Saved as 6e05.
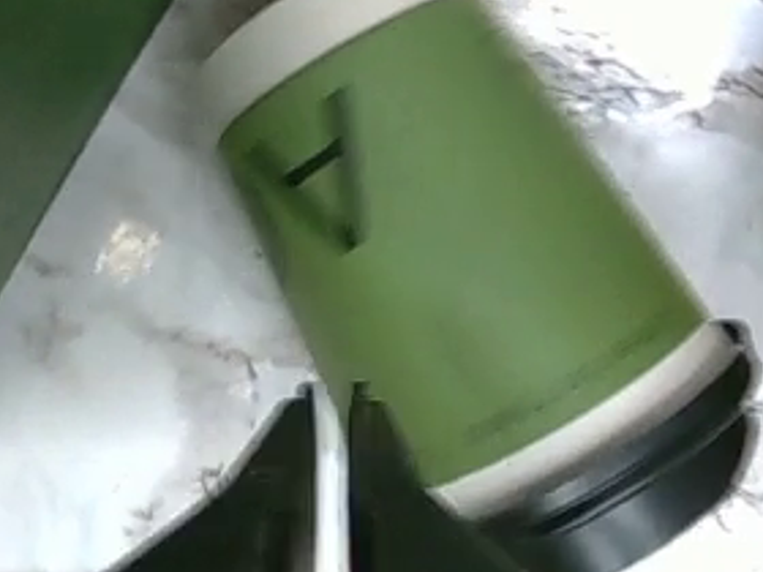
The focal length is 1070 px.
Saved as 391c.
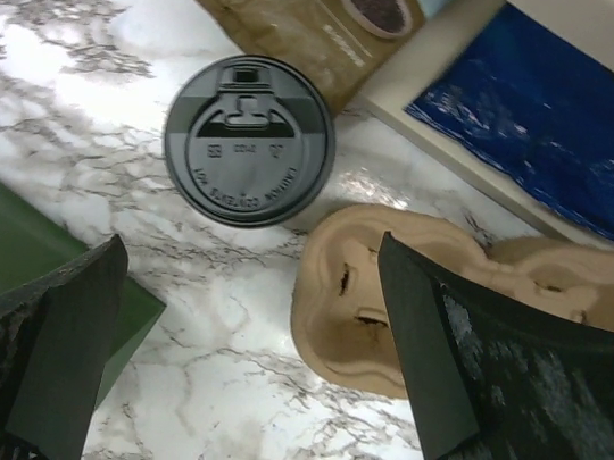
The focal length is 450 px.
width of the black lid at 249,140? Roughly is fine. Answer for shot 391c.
9cm

